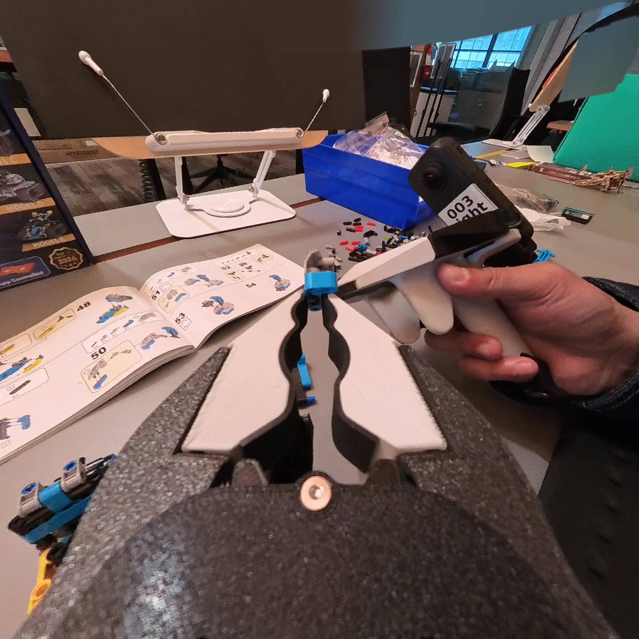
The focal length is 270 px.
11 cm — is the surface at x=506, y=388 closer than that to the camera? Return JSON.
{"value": false}

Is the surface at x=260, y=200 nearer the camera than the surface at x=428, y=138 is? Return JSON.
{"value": true}

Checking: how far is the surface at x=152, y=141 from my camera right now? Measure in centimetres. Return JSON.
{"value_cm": 31.6}

